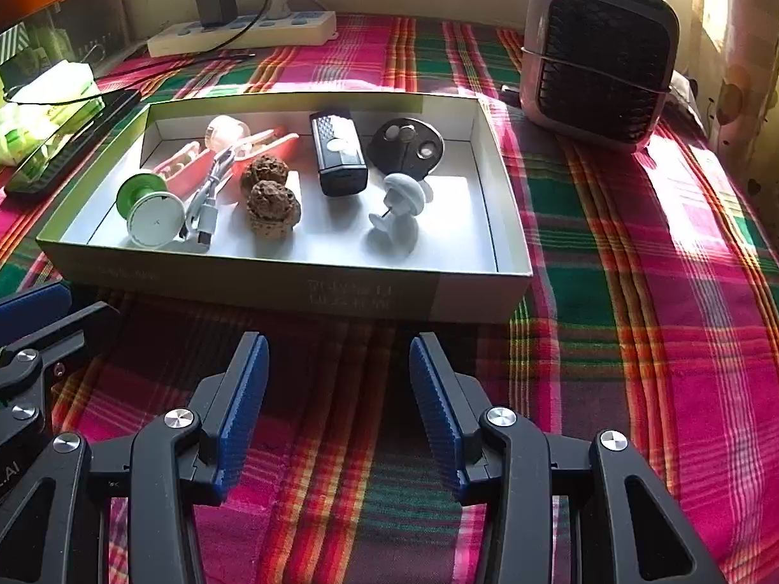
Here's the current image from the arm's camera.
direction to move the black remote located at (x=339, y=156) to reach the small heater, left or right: right
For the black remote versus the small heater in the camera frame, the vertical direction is down.
